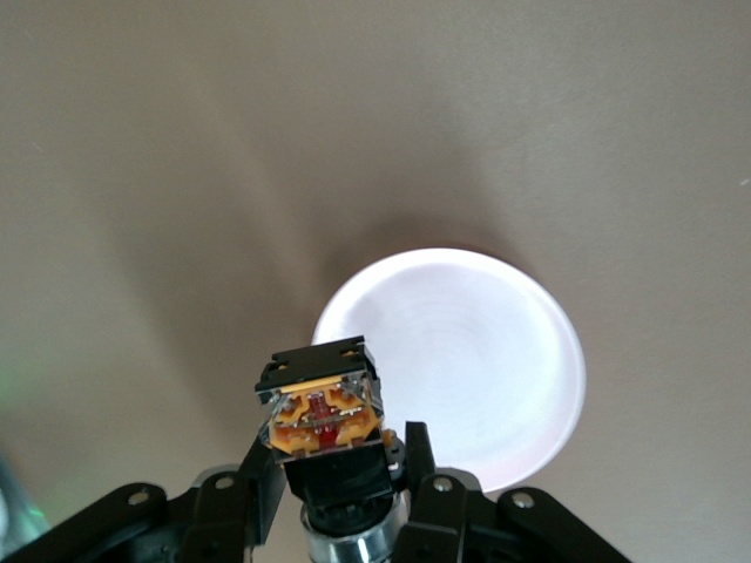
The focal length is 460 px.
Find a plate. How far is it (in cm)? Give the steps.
Position in the image: (475, 348)
Edge pixels: (371, 263), (559, 451)
Apparent span = √((559 − 371)² + (451 − 263)²) = 266 px
Physical span ≈ 18.0 cm
Distance = focal length × physical span / apparent span = 460 × 18.0 / 266 = 31.1 cm
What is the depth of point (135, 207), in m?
0.347
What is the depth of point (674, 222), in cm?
27.4
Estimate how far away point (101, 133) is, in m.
0.337
